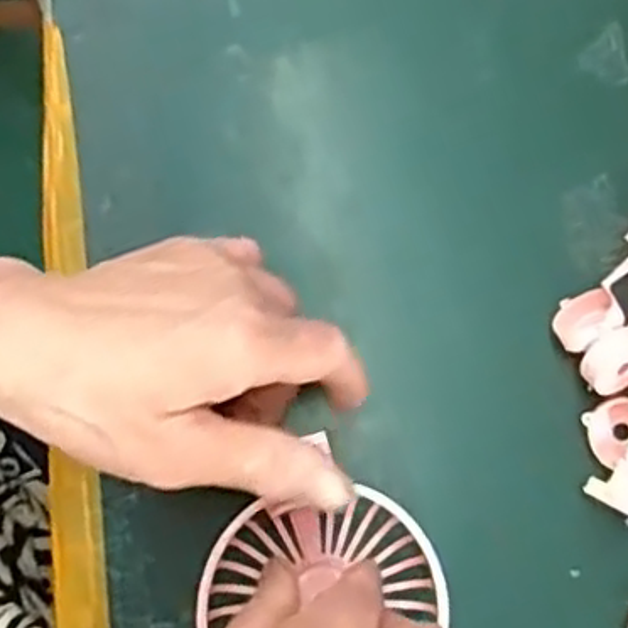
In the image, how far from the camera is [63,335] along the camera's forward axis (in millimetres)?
321

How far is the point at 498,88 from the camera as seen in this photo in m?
0.43

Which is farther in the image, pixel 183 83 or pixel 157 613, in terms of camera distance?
pixel 183 83

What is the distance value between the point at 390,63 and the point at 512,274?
0.12m

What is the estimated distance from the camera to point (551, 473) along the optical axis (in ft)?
1.31

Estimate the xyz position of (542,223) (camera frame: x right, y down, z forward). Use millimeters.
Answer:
(103, -41, 420)

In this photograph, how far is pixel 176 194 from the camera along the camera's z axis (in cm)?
43.2

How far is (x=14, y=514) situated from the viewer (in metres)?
0.47

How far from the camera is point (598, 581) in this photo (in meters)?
0.39

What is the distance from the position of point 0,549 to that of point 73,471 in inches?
2.37

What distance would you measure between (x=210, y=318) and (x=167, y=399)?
0.03 m

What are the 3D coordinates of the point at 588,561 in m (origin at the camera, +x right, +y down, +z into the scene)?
(0.110, 0.097, 0.394)

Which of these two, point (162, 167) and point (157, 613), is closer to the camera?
point (157, 613)

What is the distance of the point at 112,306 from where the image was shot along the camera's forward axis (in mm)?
332

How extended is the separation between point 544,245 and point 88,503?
0.22 meters

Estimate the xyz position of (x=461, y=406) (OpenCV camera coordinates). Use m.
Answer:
(0.062, 0.037, 0.405)

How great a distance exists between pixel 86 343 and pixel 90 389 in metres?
0.01

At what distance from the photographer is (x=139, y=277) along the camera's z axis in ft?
1.13

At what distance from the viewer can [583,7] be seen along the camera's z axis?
1.443ft
